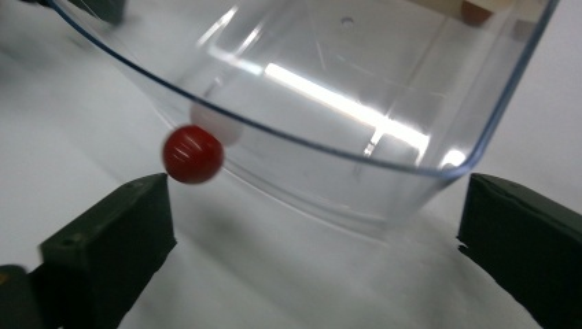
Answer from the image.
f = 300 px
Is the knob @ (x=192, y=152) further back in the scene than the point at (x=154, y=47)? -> No
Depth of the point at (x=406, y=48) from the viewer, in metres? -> ~0.148 metres
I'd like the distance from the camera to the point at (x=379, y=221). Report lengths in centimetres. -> ~10.8 centimetres
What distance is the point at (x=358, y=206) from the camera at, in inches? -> ~4.4 inches
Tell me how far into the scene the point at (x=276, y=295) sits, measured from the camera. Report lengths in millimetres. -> ~98 millimetres
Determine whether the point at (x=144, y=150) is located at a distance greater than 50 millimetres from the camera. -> Yes
